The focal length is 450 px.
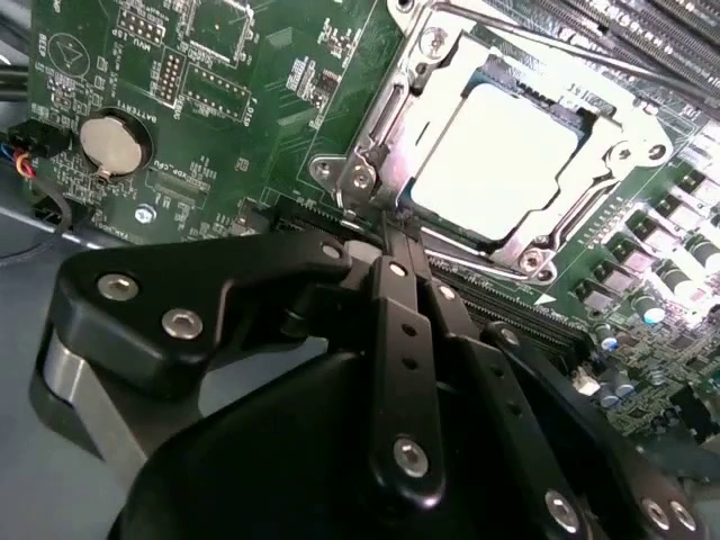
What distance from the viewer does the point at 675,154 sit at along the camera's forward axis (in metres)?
0.144

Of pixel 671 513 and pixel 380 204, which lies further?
pixel 380 204

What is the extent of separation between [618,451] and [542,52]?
10.6 cm

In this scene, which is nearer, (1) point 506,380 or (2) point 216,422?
(2) point 216,422

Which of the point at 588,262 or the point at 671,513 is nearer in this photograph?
the point at 671,513

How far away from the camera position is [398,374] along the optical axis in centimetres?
7.9

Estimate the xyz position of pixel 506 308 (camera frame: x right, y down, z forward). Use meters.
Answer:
(0.060, 0.017, 0.180)

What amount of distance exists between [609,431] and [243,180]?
0.130m

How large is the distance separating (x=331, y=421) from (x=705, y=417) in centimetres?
20.0

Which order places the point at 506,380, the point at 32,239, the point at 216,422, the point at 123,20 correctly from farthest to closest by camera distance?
the point at 32,239, the point at 123,20, the point at 506,380, the point at 216,422

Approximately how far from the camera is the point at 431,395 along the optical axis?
77 millimetres

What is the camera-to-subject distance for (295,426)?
6.9 centimetres

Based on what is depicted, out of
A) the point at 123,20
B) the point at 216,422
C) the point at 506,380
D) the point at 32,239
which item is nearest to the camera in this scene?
the point at 216,422

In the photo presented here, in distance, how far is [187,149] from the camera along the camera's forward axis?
0.494ft

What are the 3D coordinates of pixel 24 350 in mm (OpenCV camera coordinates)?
(-97, 24, 128)

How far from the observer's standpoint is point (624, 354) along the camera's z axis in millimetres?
195

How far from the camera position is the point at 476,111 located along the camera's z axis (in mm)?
131

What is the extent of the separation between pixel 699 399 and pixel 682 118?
13.2 cm

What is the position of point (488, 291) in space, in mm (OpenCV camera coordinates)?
(52, 10, 178)

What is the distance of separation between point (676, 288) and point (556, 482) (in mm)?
130

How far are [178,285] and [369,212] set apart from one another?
0.285 feet

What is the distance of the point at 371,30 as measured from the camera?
0.128 meters

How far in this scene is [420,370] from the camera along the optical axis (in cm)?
8.2
